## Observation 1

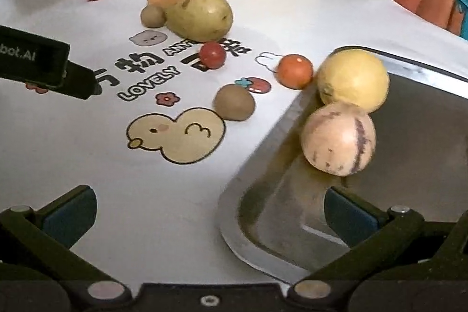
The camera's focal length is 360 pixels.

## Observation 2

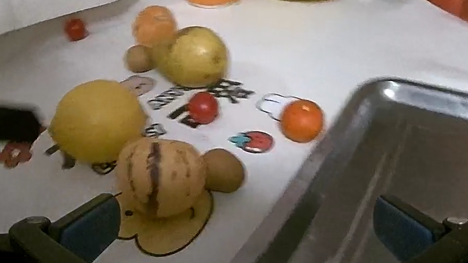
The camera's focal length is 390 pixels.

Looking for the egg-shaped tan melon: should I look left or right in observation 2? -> Left.
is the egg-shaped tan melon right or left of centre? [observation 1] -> Right.
